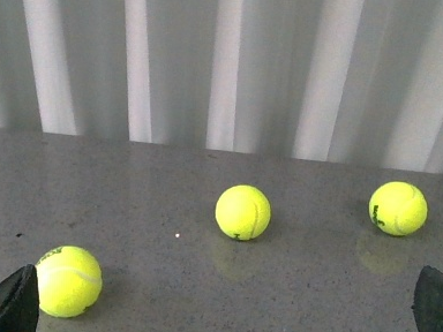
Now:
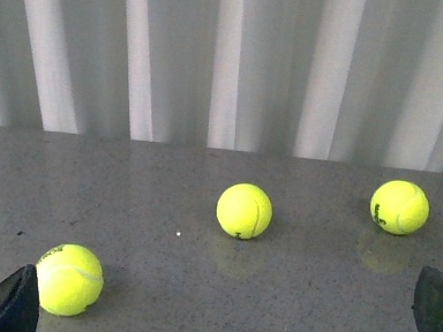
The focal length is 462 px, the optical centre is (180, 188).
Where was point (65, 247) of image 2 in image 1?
[63, 248]
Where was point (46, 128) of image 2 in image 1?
[45, 130]
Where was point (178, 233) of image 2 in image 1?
[177, 234]
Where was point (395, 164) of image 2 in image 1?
[393, 165]
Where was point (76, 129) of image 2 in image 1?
[75, 130]
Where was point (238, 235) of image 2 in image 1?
[237, 237]
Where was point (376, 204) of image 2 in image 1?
[375, 205]
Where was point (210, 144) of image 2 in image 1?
[209, 146]
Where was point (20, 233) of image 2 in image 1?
[19, 234]
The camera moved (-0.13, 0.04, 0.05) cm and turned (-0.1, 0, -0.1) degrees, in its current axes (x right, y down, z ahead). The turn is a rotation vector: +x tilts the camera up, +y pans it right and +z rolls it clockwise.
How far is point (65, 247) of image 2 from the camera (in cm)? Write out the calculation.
In image 1: (63, 248)
Lens distortion: small
Corrected for the turn = (63, 248) rotated by (0.1, 0, 0.1) degrees = (63, 247)
Shift in x = 63 - 65 = -2 px, too small to triangulate
Depth ≈ 44.2 cm
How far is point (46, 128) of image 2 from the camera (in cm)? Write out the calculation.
In image 1: (45, 130)
Lens distortion: small
Corrected for the turn = (45, 130) rotated by (0.1, 0, 0.1) degrees = (45, 129)
Shift in x = 45 - 46 = -1 px, too small to triangulate
Depth ≈ 80.8 cm
